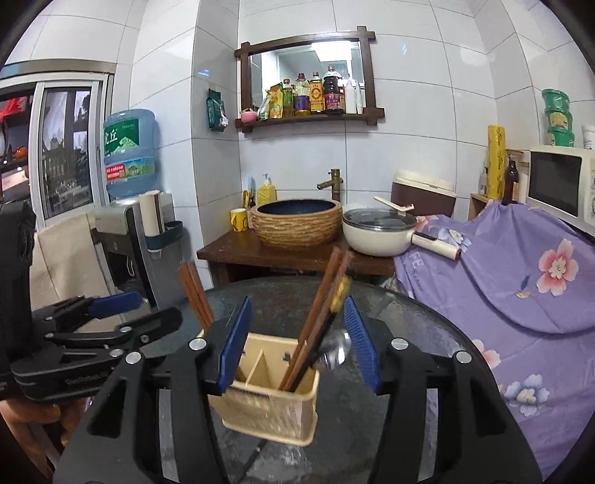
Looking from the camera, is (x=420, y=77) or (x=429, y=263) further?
(x=420, y=77)

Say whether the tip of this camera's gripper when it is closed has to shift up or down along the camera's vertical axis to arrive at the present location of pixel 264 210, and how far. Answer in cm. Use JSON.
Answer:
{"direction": "up", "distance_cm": 17.4}

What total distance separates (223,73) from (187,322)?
1181 mm

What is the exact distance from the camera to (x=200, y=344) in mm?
76

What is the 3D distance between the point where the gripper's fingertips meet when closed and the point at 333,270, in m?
0.079

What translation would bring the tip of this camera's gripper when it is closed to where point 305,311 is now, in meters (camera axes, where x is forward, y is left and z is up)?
(0.402, -0.018, -0.132)

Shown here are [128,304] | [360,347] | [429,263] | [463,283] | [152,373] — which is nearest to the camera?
[152,373]

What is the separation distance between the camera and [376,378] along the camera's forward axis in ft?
0.217

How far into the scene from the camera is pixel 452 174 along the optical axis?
94.7 centimetres

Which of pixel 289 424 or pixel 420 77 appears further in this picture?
pixel 420 77

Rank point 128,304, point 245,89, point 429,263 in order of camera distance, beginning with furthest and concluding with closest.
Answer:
1. point 245,89
2. point 429,263
3. point 128,304

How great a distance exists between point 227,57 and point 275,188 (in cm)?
84.4

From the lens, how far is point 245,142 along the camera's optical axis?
118.9cm

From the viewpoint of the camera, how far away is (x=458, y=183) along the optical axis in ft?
3.125

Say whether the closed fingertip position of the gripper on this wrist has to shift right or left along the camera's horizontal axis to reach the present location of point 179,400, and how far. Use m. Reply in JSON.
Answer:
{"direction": "left", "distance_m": 0.037}

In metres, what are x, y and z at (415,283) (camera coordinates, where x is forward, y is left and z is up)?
(0.670, -0.389, -0.139)

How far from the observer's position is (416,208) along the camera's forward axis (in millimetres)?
828

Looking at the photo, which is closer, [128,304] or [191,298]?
[128,304]

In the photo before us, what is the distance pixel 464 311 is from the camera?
1.688 ft

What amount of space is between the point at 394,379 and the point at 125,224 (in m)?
0.955

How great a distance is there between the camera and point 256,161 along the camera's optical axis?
3.970 ft

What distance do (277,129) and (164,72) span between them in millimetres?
697

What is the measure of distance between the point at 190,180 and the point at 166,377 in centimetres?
98.1

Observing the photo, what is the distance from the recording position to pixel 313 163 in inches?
44.69

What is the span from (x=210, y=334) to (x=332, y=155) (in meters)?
1.135

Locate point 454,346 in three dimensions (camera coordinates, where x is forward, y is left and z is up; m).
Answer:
(0.348, -0.320, -0.216)

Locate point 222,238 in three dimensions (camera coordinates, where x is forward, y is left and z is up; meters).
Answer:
(1.068, 0.363, 0.008)
